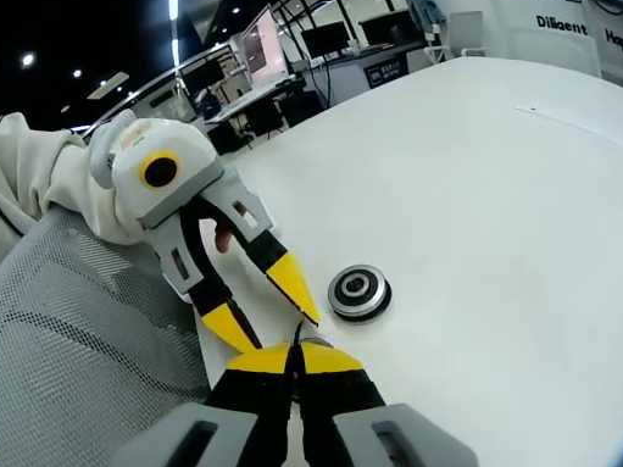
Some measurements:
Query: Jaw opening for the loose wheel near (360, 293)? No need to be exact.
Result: 4 cm
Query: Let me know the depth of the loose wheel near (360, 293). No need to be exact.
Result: 16 cm
